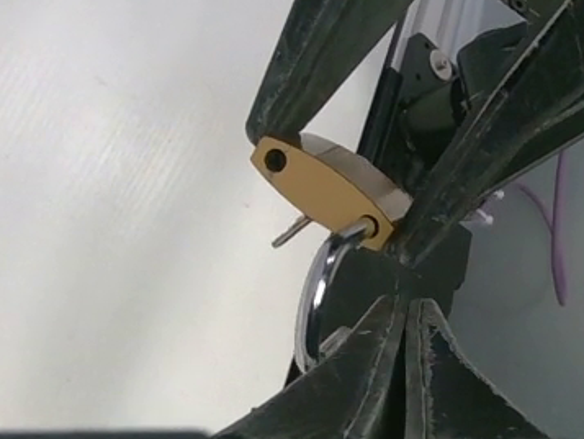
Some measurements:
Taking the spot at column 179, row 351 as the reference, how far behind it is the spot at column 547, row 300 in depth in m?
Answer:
0.25 metres
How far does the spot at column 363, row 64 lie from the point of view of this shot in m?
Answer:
0.60 metres
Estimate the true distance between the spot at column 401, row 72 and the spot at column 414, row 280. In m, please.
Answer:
0.18 metres
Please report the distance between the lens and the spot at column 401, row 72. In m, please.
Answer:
0.61 metres
